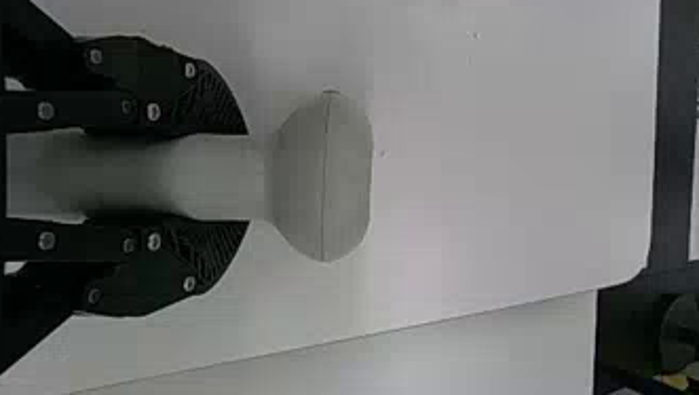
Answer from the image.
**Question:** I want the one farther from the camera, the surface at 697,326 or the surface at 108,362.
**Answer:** the surface at 697,326

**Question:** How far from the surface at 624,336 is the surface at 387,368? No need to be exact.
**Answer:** 175 cm

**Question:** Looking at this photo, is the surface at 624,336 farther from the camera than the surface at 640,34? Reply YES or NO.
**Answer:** YES

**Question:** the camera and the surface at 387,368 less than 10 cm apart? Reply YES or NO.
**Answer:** NO

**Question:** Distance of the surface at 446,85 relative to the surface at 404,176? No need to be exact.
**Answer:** 6 cm

